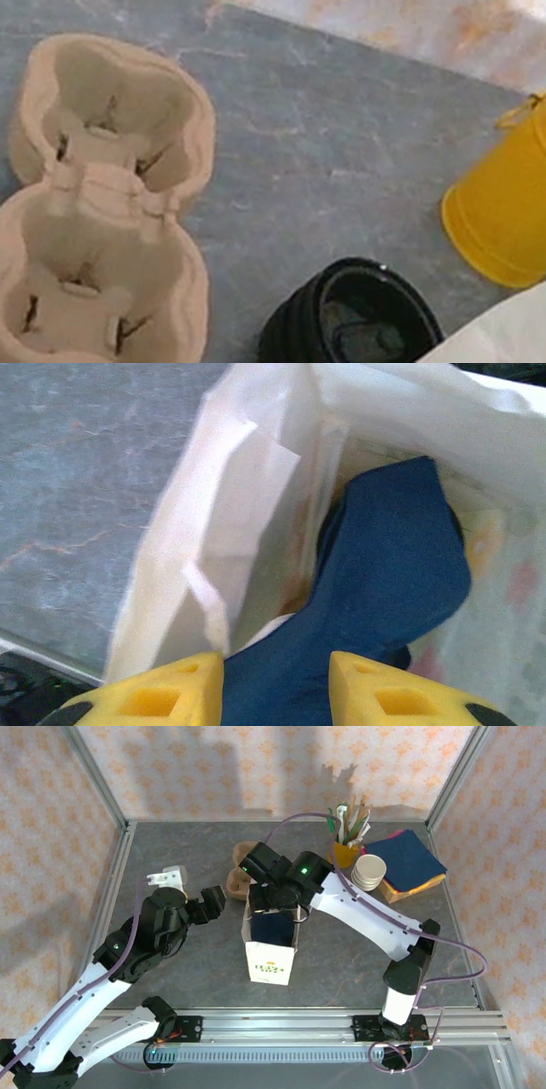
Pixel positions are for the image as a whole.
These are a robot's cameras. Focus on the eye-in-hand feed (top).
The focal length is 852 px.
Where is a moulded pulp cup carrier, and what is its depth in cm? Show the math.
Pixel: (93, 236)
Opposite edges: (2, 205), (199, 254)
Span in pixels = sqrt((199 - 2)^2 + (254 - 205)^2) = 203 px
Real span: about 9.7 cm
Depth = focal length * real span / span in pixels = 852 * 9.7 / 203 = 40.7 cm
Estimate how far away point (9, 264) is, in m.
0.372
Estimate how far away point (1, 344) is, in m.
0.351
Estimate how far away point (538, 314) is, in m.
0.205
